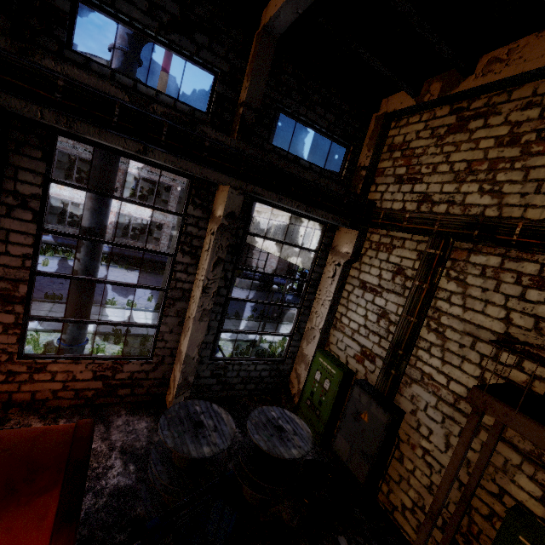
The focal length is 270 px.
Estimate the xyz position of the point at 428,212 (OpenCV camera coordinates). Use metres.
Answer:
(4.03, -1.55, 7.04)

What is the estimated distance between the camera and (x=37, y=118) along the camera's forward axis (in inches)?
187

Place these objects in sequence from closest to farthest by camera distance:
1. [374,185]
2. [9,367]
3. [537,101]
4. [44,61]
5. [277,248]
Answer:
[44,61] → [537,101] → [9,367] → [374,185] → [277,248]

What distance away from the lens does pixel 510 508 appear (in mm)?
4527

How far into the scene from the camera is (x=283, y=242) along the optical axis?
8.55 m

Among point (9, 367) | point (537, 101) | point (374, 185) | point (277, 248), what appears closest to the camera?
point (537, 101)

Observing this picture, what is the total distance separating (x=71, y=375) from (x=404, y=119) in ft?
38.0

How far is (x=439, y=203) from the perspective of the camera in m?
6.83

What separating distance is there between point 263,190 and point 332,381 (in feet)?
19.1

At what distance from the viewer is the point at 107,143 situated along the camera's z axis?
17.3 ft

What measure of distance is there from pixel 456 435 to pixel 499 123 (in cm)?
678

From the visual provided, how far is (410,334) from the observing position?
22.4 ft

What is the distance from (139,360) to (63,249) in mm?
18965

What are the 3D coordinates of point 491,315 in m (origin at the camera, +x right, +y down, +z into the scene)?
(4.44, 0.87, 5.52)

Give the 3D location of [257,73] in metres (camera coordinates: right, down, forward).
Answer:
(-0.35, -4.69, 6.43)

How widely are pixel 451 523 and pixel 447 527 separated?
145 mm

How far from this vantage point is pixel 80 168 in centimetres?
4669

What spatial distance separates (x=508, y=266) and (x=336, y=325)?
4880 millimetres

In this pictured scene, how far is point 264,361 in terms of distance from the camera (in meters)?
9.45

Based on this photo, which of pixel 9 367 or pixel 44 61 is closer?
pixel 44 61

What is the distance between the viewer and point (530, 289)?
5074mm

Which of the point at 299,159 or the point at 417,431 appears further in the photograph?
the point at 299,159

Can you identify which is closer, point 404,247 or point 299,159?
point 404,247
